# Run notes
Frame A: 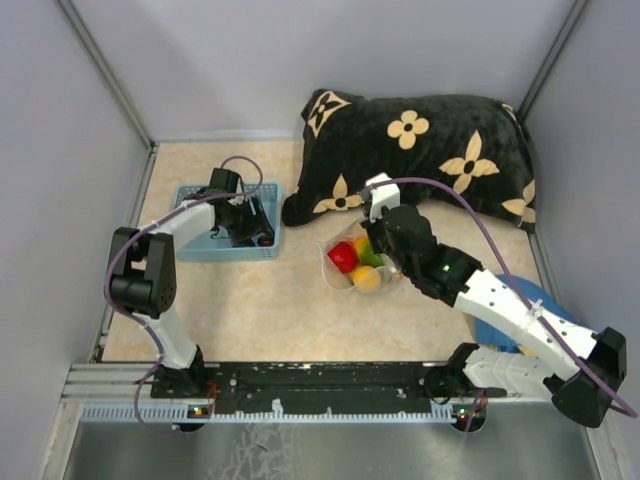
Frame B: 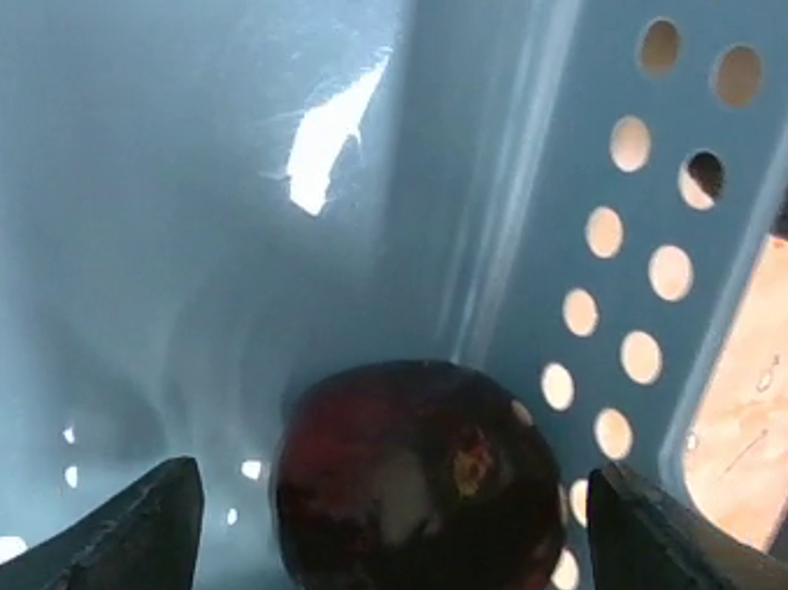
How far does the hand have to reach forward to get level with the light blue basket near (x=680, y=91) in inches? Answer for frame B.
1.3
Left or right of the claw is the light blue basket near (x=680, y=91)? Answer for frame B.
right
